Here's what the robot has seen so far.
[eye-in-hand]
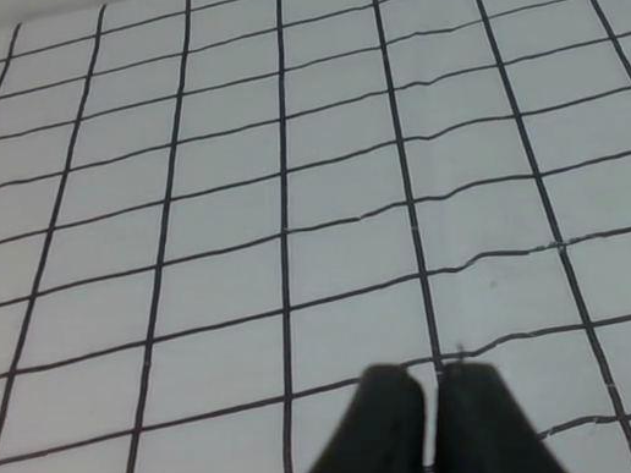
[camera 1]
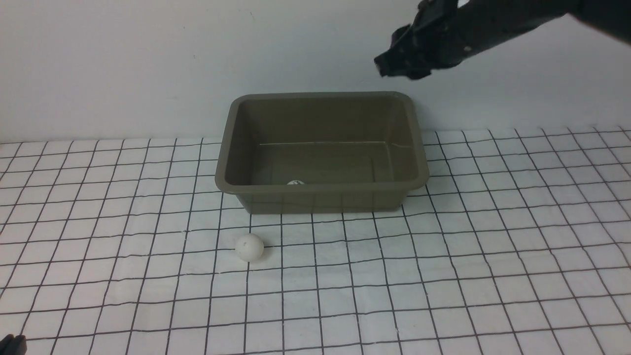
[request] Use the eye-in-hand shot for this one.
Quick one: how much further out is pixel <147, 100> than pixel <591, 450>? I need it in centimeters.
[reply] 21.2 cm
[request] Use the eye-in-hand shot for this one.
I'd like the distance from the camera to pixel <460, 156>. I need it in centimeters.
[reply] 42.2 cm
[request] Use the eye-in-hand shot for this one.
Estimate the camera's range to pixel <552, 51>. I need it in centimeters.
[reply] 46.0 cm
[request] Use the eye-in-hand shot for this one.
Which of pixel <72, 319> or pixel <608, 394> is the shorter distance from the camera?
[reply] Pixel <608, 394>
